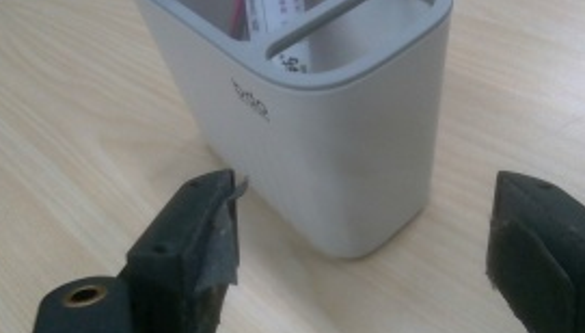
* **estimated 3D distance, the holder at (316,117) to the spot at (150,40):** 27.1 cm
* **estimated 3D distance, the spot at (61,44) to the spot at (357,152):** 32.7 cm
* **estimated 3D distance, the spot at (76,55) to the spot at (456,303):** 33.9 cm
